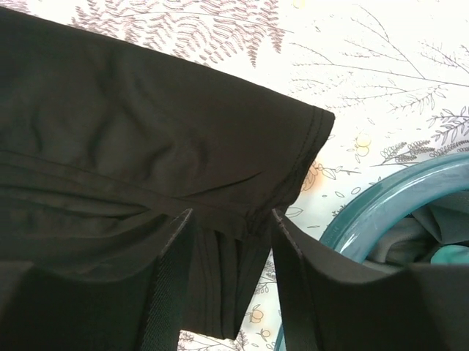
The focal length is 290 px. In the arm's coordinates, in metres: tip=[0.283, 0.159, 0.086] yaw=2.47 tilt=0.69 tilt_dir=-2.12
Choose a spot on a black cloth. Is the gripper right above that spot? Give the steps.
Black cloth: at (121, 133)
Going straight down, the gripper lands at: (242, 186)
Gap right in the image ~ -0.093 m
Gap up in the image ~ 0.040 m
Image right, in the arm's axes = (cos(yaw), sin(yaw)) = (cos(2.47), sin(2.47)) = (-0.783, 0.622)
Image up, in the arm's axes = (-sin(yaw), cos(yaw)) = (-0.622, -0.783)
Move = gap right * image right + gap up * image up = -0.093 * (-0.783, 0.622) + 0.040 * (-0.622, -0.783) = (0.048, -0.089) m
Goal = tip + move = (0.283, 0.159) + (0.048, -0.089) = (0.331, 0.070) m
Distance to move = sqrt(0.048**2 + (-0.089)**2) = 0.101 m
Lined up (within 0.02 m)? 0.101 >= 0.02, so no
